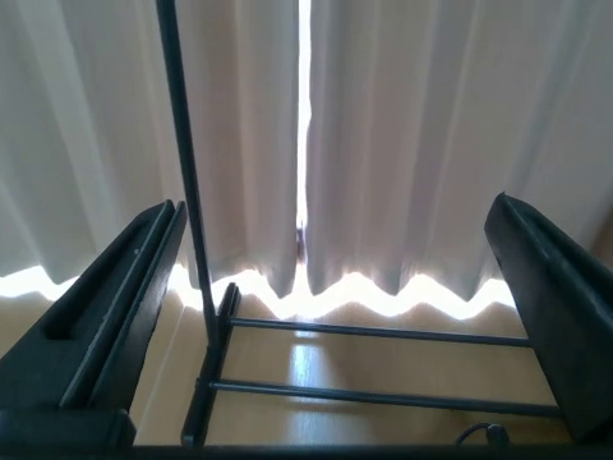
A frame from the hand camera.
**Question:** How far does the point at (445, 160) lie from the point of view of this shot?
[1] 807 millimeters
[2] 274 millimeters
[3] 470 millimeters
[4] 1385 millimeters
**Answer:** 1

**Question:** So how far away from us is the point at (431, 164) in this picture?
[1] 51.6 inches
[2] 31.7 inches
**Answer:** 2

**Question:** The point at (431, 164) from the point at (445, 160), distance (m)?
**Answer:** 0.029 meters.

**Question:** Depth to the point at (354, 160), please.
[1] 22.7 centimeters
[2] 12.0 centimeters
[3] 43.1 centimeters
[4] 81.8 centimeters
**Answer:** 4

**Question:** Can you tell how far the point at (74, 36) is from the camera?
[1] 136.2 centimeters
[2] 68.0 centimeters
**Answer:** 2

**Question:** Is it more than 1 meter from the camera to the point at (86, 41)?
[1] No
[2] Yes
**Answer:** 1

